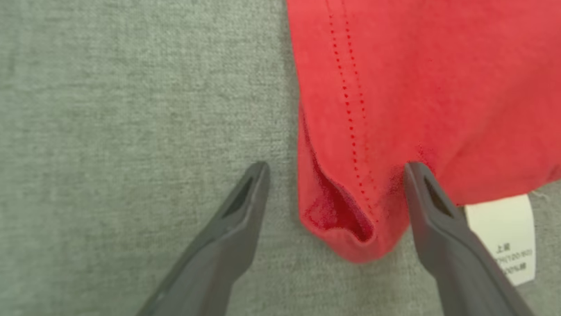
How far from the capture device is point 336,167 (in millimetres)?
97

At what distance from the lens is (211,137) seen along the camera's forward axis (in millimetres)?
93

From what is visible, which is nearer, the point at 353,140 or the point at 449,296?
the point at 449,296

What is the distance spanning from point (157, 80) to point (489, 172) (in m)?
0.106

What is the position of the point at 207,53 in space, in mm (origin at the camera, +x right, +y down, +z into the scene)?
(-20, -29, 97)

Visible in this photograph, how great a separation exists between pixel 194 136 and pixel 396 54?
6.7 centimetres

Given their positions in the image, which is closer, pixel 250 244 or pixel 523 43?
pixel 250 244

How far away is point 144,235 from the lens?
3.45 inches

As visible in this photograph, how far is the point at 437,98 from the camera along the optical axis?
0.107m

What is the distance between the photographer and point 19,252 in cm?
8.4

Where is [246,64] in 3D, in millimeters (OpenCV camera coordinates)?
(-10, -27, 98)

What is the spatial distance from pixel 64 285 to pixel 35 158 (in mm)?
30

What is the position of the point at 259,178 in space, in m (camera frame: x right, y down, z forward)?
(-0.005, 0.005, 0.090)

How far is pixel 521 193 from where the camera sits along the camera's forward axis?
10.8 cm

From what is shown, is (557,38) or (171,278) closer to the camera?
(171,278)

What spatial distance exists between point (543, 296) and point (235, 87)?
0.122m

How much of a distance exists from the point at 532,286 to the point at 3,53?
0.553ft

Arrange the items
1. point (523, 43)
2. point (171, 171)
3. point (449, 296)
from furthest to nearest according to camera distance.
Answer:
point (523, 43) > point (171, 171) > point (449, 296)

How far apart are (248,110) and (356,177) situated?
36 millimetres

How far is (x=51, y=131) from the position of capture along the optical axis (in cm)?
8.9

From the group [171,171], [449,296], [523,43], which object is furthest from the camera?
[523,43]

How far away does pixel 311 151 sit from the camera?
98 millimetres

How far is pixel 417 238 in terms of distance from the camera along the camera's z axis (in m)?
0.085
